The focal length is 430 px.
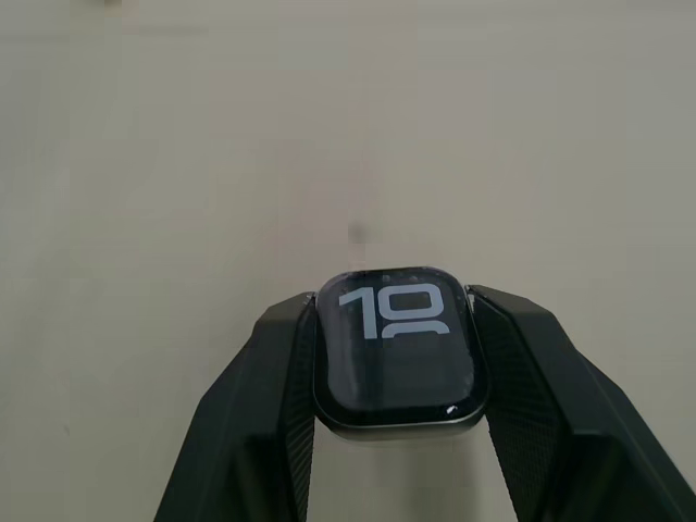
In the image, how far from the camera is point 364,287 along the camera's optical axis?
9.5cm

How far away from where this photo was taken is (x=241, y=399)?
6.2cm

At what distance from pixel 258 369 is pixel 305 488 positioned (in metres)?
0.023

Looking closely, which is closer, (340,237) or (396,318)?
(396,318)

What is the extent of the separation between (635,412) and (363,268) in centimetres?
9.3

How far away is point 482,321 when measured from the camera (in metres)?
0.088

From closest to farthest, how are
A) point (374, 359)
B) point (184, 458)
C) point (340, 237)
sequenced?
point (184, 458)
point (374, 359)
point (340, 237)

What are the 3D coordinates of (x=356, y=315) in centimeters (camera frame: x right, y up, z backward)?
(0.1, -1.2, -9.1)

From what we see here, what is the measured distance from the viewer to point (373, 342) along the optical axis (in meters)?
0.086

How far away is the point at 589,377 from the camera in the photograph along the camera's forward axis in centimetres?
6.2

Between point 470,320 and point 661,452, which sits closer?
point 661,452

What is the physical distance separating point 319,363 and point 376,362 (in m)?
0.012

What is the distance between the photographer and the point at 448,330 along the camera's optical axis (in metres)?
0.087

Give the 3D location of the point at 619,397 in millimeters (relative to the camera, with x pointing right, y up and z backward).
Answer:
(38, -19, -61)

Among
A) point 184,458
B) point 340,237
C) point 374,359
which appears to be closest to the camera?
point 184,458

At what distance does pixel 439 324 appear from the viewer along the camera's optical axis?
8.8 cm

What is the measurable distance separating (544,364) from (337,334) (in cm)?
4.0

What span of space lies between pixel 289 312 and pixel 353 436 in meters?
0.026

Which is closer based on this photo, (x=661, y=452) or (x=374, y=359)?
(x=661, y=452)

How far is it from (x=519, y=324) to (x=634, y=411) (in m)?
0.020

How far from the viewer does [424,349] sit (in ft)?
0.277

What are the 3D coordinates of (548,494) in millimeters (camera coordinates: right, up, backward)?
(29, -34, -62)

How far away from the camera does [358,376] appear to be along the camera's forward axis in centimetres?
8.2
